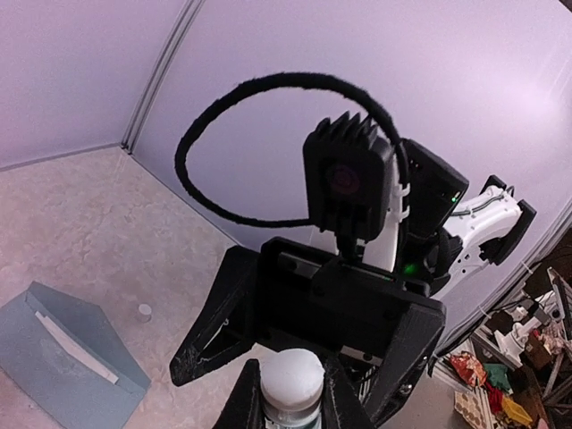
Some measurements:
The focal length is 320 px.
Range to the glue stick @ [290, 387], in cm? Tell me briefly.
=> Measured from the camera, the glue stick @ [290, 387] is 6.9 centimetres away.
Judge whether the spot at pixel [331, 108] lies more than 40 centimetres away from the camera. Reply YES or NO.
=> YES
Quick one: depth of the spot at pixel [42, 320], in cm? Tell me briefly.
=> From the lens, the spot at pixel [42, 320] is about 31.0 centimetres away.
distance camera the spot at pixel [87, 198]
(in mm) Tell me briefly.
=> The spot at pixel [87, 198] is at a depth of 537 millimetres.
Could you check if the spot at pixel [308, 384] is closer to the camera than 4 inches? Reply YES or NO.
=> YES
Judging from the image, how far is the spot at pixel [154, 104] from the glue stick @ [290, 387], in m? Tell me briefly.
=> From the spot at pixel [154, 104] to the glue stick @ [290, 387] it is 0.861 metres.
